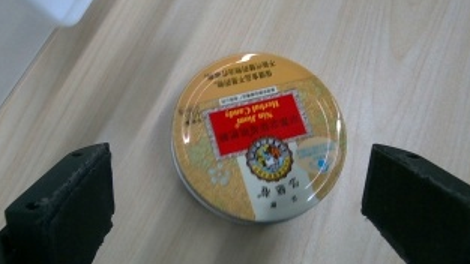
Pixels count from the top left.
(1) What does the tin at <259, 135> measure across, in mm?
Solution: 69 mm.
(2) depth from camera for the tin at <259, 135>
Measure in mm.
Solution: 127 mm.
